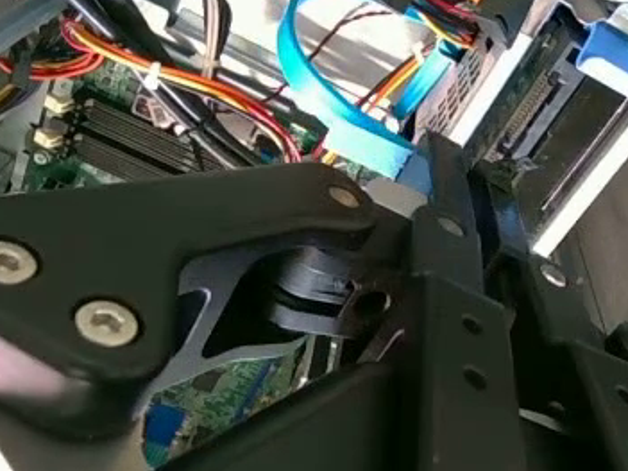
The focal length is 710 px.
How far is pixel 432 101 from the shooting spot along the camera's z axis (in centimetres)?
25.4

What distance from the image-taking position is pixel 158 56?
0.837ft

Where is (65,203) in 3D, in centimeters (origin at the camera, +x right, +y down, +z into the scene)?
(-2.9, -0.4, 8.7)

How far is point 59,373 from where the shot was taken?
0.069 meters

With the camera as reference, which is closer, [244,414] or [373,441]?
[373,441]

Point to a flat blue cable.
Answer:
(296,51)

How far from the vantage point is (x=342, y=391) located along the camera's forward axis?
0.271ft

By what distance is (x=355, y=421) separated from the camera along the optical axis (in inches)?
3.11

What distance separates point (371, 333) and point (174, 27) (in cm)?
26.5

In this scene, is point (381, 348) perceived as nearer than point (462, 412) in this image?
No

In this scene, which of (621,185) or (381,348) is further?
(621,185)

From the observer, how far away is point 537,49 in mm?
187

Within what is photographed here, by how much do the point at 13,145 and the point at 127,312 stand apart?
1.131 ft

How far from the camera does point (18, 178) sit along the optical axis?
390mm

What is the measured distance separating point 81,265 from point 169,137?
0.280 metres

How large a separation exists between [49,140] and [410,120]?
0.178 metres

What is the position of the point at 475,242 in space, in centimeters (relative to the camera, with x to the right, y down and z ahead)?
(2.8, 0.1, 12.1)

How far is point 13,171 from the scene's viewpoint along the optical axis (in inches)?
15.35
